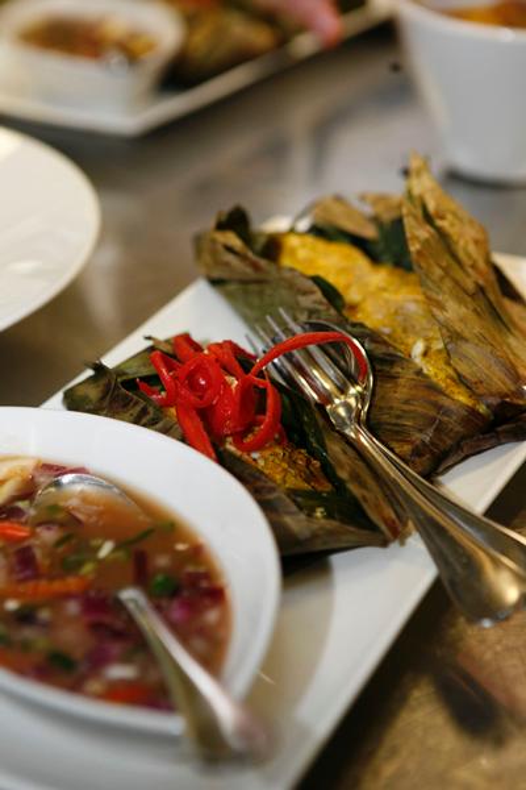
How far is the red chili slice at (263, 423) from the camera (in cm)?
56.4
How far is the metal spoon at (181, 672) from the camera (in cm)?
45.5
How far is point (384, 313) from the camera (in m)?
0.638
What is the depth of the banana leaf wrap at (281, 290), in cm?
59.7
